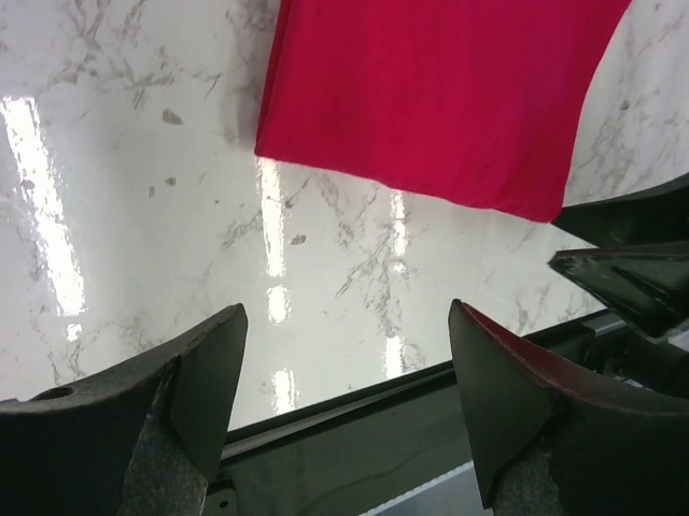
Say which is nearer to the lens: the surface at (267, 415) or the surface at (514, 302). Of the surface at (267, 415) and the surface at (514, 302), the one in front from the camera's view is the surface at (267, 415).
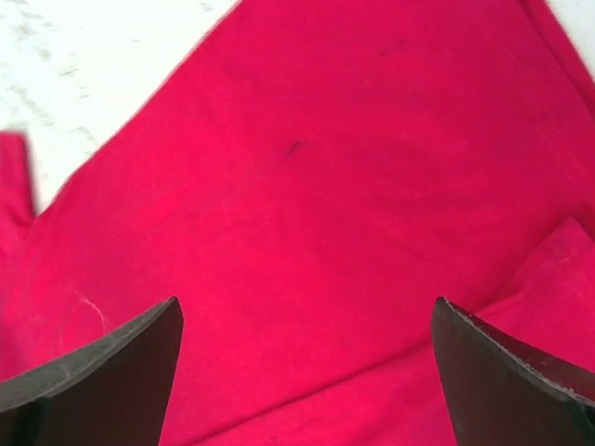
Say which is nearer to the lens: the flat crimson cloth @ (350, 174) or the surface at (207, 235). Of the flat crimson cloth @ (350, 174) and the surface at (207, 235), the one in front from the camera's view is the flat crimson cloth @ (350, 174).
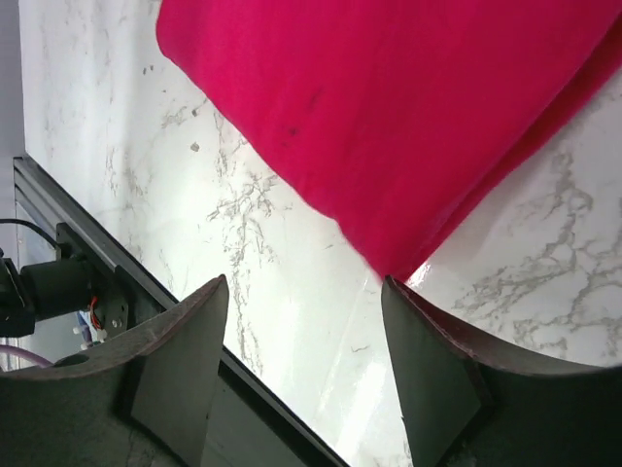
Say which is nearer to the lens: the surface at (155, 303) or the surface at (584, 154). Of the surface at (155, 303) and the surface at (584, 154), the one in front from the camera's view is the surface at (584, 154).
